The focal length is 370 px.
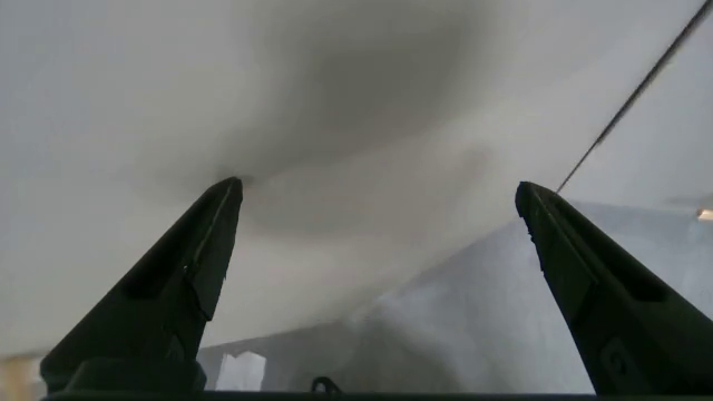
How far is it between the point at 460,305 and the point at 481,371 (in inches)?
4.47

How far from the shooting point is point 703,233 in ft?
1.691

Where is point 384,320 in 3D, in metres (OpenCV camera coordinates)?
(0.057, 0.234, 0.703)

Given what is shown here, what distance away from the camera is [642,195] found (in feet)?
1.501

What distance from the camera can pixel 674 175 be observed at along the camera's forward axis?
1.262ft

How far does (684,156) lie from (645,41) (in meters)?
0.203

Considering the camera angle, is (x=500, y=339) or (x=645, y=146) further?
(x=500, y=339)

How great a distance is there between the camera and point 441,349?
0.656 metres

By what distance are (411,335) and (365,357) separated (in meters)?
0.099

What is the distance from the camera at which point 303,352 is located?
739 mm

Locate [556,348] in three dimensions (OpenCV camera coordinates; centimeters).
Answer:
(33.6, 24.9, 60.3)

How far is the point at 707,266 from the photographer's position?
51.3 cm

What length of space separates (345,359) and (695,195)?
1.965ft

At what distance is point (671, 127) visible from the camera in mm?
290

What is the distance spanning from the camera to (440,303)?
68.1 centimetres

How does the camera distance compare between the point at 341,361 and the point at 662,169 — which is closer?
the point at 662,169

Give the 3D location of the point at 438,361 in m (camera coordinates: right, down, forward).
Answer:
(0.150, 0.292, 0.653)

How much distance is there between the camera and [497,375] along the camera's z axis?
2.026ft

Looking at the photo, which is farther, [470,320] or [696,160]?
[470,320]

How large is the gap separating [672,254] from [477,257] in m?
0.283

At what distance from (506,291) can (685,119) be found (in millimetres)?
442
